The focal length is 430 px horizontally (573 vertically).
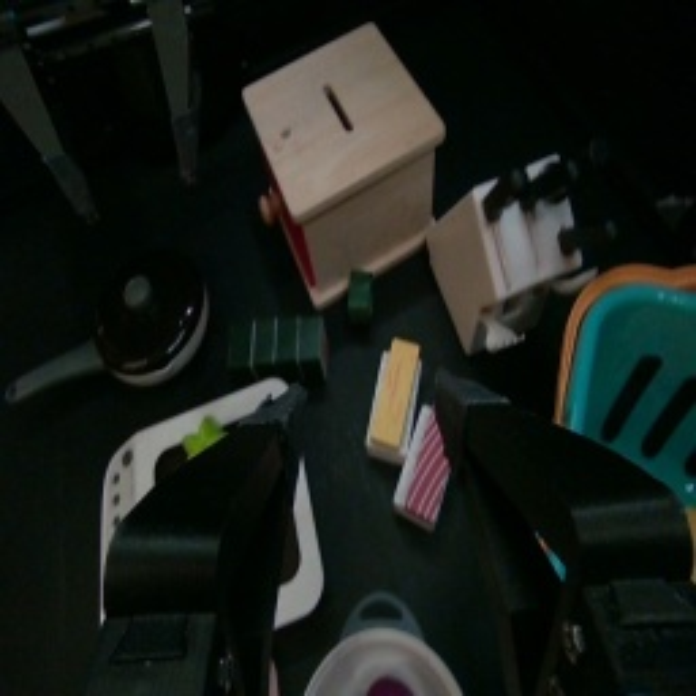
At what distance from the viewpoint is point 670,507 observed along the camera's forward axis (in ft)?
0.239

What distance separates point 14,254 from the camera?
54.0 cm

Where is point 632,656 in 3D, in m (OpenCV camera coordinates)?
(0.043, 0.036, 0.065)

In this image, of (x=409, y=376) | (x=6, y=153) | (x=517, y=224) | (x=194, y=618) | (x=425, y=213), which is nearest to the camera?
(x=194, y=618)

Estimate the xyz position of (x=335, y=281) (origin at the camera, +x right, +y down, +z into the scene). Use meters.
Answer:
(-0.015, -0.051, 0.448)

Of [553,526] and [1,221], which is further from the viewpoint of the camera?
[1,221]

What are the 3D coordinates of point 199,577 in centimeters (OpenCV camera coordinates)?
(-2.5, 2.9, 7.0)

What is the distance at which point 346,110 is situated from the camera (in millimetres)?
403

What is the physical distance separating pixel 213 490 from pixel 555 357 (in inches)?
15.09

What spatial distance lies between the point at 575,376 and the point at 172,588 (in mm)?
272

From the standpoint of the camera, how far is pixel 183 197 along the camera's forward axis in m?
0.547

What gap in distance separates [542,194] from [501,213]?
1.11 inches

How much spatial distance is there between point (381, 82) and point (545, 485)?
1.286 ft

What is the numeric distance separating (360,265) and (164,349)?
20.2 cm

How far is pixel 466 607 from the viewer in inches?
12.32

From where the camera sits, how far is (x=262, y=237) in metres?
0.503

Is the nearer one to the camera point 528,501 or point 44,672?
point 528,501

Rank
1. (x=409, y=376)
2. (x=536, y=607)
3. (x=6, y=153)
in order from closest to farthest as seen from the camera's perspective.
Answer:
(x=536, y=607) → (x=409, y=376) → (x=6, y=153)

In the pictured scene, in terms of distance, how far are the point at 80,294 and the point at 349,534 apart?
38.5cm

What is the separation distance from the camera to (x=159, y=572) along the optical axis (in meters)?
0.071

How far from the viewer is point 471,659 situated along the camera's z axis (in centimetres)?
30.2

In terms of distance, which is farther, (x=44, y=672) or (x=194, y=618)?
(x=44, y=672)

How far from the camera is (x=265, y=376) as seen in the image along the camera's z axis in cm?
41.0
